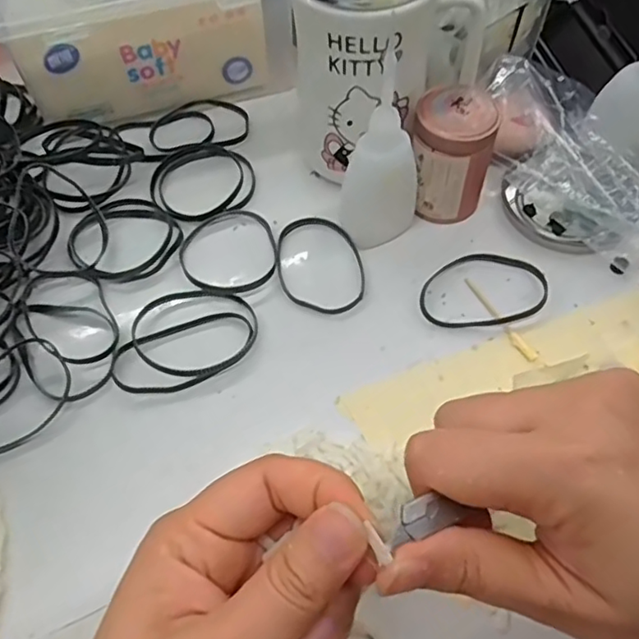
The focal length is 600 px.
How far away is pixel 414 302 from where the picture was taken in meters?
0.328

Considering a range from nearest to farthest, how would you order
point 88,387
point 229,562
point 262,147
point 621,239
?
point 229,562 < point 88,387 < point 621,239 < point 262,147

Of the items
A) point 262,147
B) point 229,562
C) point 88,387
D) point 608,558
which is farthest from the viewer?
point 262,147

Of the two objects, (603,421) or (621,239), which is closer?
(603,421)

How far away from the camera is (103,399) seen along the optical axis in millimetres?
300

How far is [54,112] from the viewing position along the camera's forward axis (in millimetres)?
392

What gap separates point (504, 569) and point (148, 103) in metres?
0.362

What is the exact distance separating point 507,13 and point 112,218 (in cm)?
27.1

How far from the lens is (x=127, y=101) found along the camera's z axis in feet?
1.320

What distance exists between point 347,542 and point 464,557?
0.033 meters

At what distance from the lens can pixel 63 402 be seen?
0.299 m

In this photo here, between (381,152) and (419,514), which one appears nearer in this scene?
(419,514)

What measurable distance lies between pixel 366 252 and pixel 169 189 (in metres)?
0.132

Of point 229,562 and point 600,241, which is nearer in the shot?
point 229,562

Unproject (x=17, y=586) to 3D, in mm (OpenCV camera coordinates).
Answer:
(-126, 111, 252)

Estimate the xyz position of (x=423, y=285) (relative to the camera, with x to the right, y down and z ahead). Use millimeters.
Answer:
(58, -19, 336)

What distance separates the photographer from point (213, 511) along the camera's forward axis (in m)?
0.185

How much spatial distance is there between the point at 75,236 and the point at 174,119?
0.113 m

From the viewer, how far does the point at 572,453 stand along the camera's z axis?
162 mm

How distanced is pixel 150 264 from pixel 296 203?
9.6 cm

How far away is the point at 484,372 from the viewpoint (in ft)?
0.996

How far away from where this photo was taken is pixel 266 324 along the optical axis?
1.054ft

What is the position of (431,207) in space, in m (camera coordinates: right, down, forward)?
(0.066, -0.066, 0.352)
